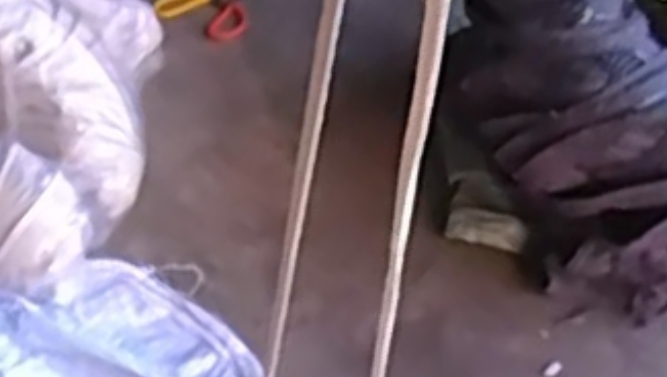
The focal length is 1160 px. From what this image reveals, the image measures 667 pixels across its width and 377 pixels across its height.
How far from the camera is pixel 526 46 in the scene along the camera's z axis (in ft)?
3.978

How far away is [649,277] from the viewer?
4.129 ft

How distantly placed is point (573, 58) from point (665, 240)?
0.206 m

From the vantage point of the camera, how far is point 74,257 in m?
1.236

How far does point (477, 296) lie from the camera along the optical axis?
1.321 m

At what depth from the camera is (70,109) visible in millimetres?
1301

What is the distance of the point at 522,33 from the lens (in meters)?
1.214

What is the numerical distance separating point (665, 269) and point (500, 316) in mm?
181

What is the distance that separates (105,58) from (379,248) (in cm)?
40.2

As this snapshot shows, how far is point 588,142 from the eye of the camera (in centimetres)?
117.3

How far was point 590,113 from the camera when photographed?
1165 mm

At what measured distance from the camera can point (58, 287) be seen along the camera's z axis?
1247mm

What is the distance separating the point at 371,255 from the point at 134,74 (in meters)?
0.386

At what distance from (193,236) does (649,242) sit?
512mm

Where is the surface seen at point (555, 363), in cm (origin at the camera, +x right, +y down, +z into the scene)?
(23.3, 18.4, 126.2)

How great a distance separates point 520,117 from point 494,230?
193 mm

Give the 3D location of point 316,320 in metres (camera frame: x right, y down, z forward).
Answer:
(-0.020, 0.144, 1.284)

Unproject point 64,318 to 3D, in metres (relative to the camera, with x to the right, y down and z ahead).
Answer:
(-0.289, 0.140, 1.233)
